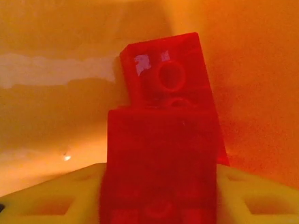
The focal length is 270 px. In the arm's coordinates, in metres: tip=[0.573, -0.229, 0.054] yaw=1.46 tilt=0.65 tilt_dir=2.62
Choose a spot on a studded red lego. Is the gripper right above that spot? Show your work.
Studded red lego: at (165, 73)
Going straight down, the gripper lands at: (158, 176)
Gap right in the picture ≈ 0.007 m
Gap up in the picture ≈ 0.037 m
Picture right, in the arm's axes = (cos(yaw), sin(yaw)) = (cos(1.46), sin(1.46)) = (0.111, 0.994)
Picture up, in the arm's axes = (-sin(yaw), cos(yaw)) = (-0.994, 0.111)
Move = gap right * picture right + gap up * picture up = 0.007 * (0.111, 0.994) + 0.037 * (-0.994, 0.111) = (-0.036, 0.011) m
Target = tip + move = (0.573, -0.229) + (-0.036, 0.011) = (0.537, -0.218) m
Distance to move = sqrt((-0.036)^2 + 0.011^2) = 0.038 m
Lined up (within 0.02 m)? 0.038 >= 0.02, so no
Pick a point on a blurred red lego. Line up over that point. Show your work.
Blurred red lego: at (162, 165)
Going straight down, the gripper lands at: (158, 176)
Gap right in the picture ≈ -0.004 m
Gap up in the picture ≈ 0.007 m
Picture right, in the arm's axes = (cos(yaw), sin(yaw)) = (cos(1.46), sin(1.46)) = (0.111, 0.994)
Picture up, in the arm's axes = (-sin(yaw), cos(yaw)) = (-0.994, 0.111)
Move = gap right * picture right + gap up * picture up = -0.004 * (0.111, 0.994) + 0.007 * (-0.994, 0.111) = (-0.007, -0.003) m
Target = tip + move = (0.573, -0.229) + (-0.007, -0.003) = (0.566, -0.232) m
Distance to move = sqrt((-0.007)^2 + (-0.003)^2) = 0.008 m
Lined up to begin with (within 0.02 m)? 0.008 < 0.02, so yes
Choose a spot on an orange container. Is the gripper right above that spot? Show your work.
Orange container: at (40, 15)
Going straight down, the gripper lands at: (158, 176)
Gap right in the picture ≈ -0.045 m
Gap up in the picture ≈ 0.065 m
Picture right, in the arm's axes = (cos(yaw), sin(yaw)) = (cos(1.46), sin(1.46)) = (0.111, 0.994)
Picture up, in the arm's axes = (-sin(yaw), cos(yaw)) = (-0.994, 0.111)
Move = gap right * picture right + gap up * picture up = -0.045 * (0.111, 0.994) + 0.065 * (-0.994, 0.111) = (-0.070, -0.038) m
Target = tip + move = (0.573, -0.229) + (-0.070, -0.038) = (0.503, -0.267) m
Distance to move = sqrt((-0.070)^2 + (-0.038)^2) = 0.080 m
Lined up (within 0.02 m)? 0.080 >= 0.02, so no
